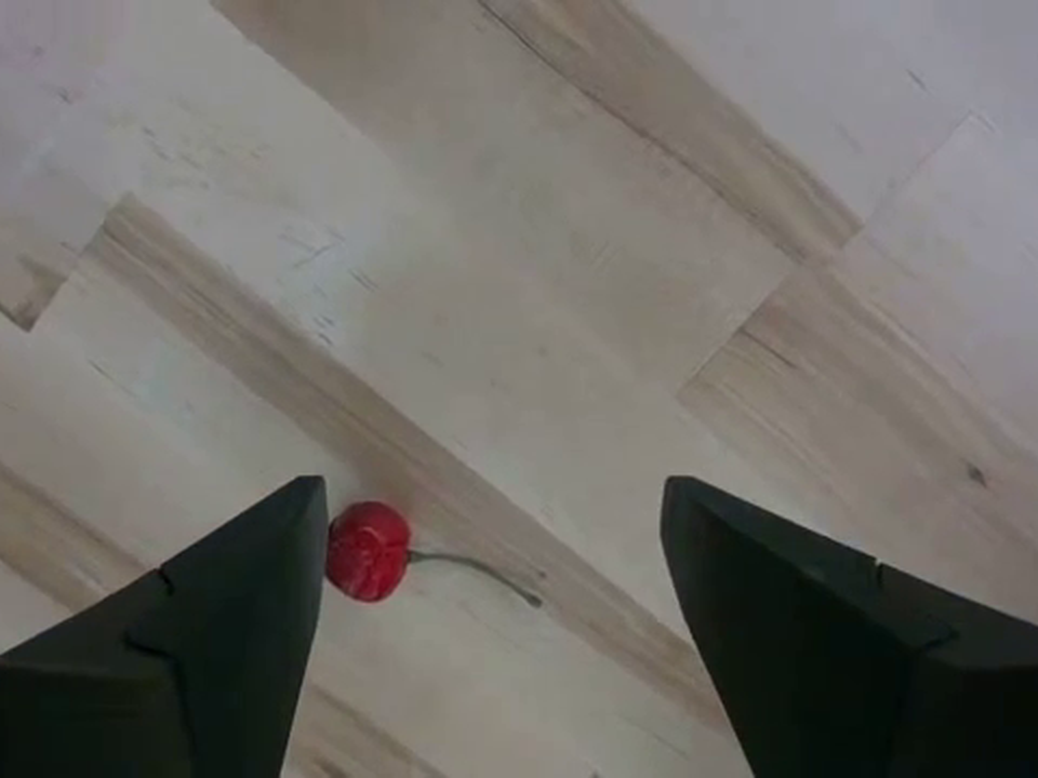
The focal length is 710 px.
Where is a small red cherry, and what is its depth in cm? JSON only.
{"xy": [368, 550], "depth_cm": 15.9}
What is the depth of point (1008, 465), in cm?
16.6
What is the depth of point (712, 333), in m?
0.163
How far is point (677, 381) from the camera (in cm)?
16.5
